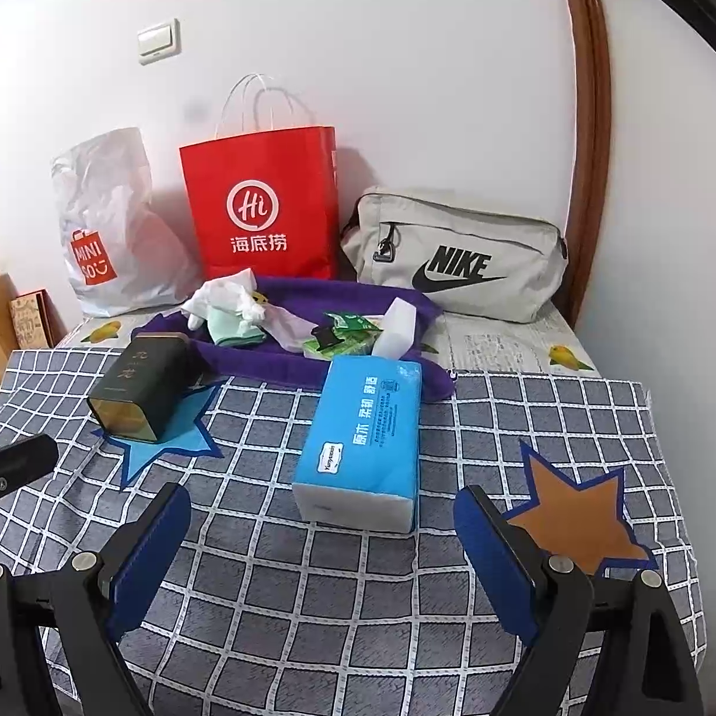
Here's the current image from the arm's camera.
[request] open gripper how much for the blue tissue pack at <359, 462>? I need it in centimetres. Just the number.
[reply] 8.6
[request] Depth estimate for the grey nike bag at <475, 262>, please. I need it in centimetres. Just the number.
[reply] 47.0
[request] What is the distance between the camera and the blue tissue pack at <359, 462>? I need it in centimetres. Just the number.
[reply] 25.4
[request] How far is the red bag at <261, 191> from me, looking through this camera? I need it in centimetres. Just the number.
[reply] 48.0
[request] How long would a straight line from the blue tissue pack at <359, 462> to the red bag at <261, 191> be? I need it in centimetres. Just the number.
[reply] 43.6
